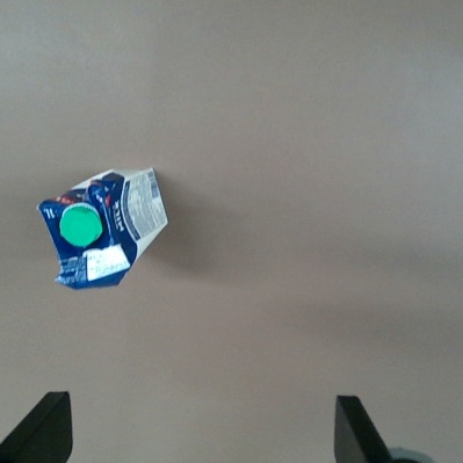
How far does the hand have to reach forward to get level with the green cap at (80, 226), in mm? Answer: Roughly 201 millimeters.
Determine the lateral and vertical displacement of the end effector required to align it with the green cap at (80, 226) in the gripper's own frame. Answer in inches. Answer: Left 4.4 inches / up 2.0 inches.
